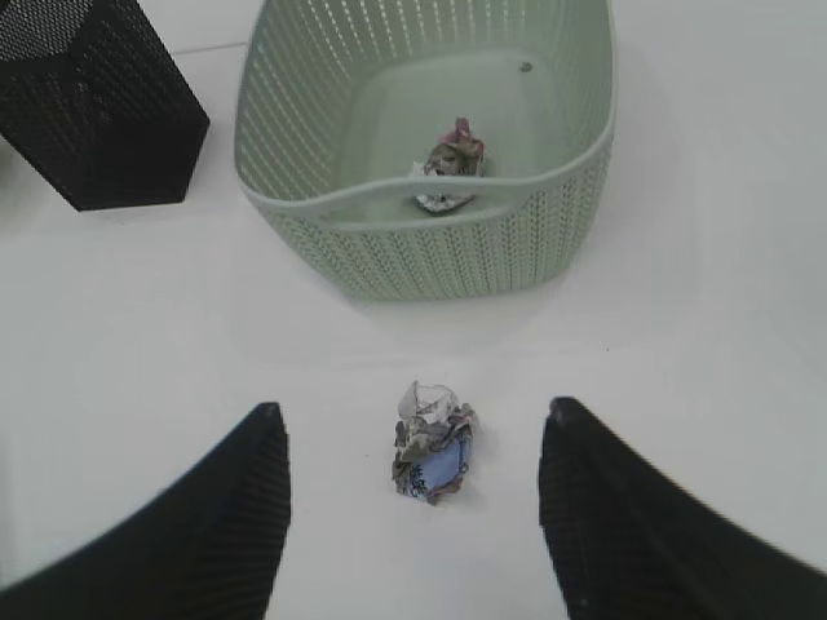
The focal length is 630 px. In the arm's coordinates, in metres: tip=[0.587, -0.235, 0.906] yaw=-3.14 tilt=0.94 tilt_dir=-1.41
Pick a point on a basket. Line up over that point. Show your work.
Basket: pixel (354, 84)
Spot straight below the gripper: (482, 521)
Error right in the image ≈ -0.064 m
Error up in the image ≈ 0.257 m
Image right, in the arm's axes = (cos(yaw), sin(yaw)) = (cos(-3.14), sin(-3.14)) = (-1.000, -0.002)
Image up, in the arm's axes = (-sin(yaw), cos(yaw)) = (0.002, -1.000)
Move = error right × image right + error up × image up = -0.064 × (-1.000, -0.002) + 0.257 × (0.002, -1.000) = (0.065, -0.257) m
Target = tip + move = (0.587, -0.235) + (0.065, -0.257) = (0.652, -0.492) m
Length of the move = √(0.065² + (-0.257)²) = 0.265 m
Lined up before moving (within 0.02 m)? 0.265 ≥ 0.02, so no
